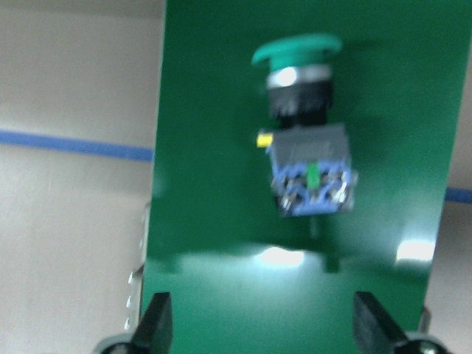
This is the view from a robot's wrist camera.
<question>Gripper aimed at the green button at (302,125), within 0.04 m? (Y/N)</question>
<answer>N</answer>
